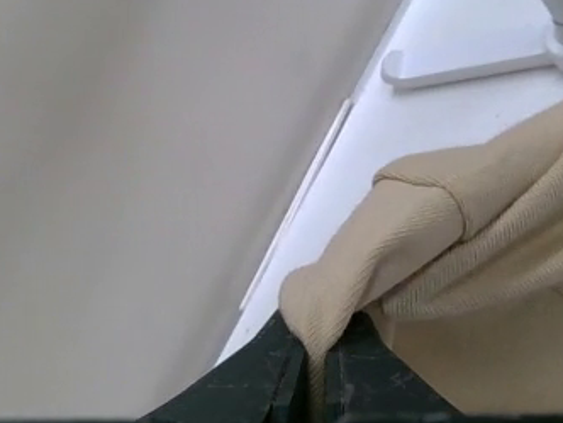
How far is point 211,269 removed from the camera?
2.173ft

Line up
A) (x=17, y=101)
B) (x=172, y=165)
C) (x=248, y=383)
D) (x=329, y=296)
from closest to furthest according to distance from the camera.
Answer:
(x=248, y=383)
(x=329, y=296)
(x=17, y=101)
(x=172, y=165)

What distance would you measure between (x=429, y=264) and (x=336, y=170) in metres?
0.522

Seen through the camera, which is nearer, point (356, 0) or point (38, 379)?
point (38, 379)

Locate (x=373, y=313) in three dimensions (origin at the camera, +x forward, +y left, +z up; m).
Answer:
(0.123, -0.017, -0.019)

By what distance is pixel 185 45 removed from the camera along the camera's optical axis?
0.577m

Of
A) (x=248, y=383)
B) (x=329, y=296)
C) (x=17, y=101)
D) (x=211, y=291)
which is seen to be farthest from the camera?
(x=211, y=291)

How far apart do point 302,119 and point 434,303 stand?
22.02 inches

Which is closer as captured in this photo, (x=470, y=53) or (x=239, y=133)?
(x=470, y=53)

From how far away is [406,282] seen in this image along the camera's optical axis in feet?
0.403

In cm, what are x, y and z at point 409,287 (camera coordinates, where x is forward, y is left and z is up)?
(12.2, -2.4, -1.4)

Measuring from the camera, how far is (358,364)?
9.6cm

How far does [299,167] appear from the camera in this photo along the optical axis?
0.683 meters

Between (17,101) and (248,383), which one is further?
(17,101)

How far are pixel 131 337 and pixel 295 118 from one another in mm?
264

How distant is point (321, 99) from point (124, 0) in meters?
0.224

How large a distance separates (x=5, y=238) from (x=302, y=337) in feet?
1.557

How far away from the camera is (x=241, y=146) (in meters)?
0.641

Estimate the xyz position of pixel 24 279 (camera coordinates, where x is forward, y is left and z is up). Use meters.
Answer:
(0.552, 0.205, -0.055)

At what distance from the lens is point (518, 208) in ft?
0.403

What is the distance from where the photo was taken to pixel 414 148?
1.920 feet

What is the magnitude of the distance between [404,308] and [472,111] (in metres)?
0.467

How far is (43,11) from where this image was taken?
0.502 meters
